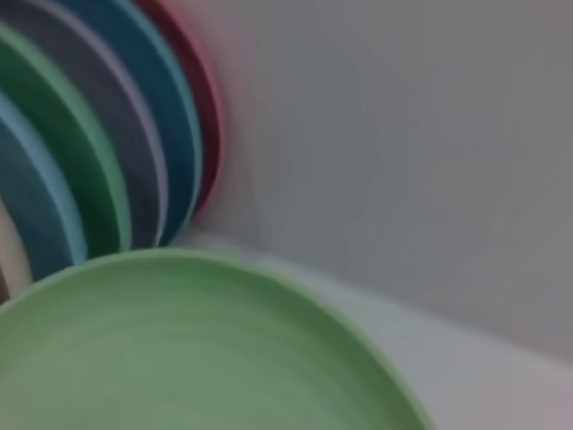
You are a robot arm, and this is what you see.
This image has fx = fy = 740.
Estimate the real-world distance between point (124, 156) and point (394, 177). -> about 16.0 centimeters
Find the depth of point (315, 143). -> about 45.9 centimeters
How far into the scene is point (209, 127), counting from the camera? -> about 45.6 centimeters
What's the distance to point (124, 156) from the camera position? -> about 40.1 centimeters
What's the z-distance of point (432, 407) from the camera? -> about 41.7 centimeters
For this image, determine the depth of point (267, 6). -> about 41.9 centimeters
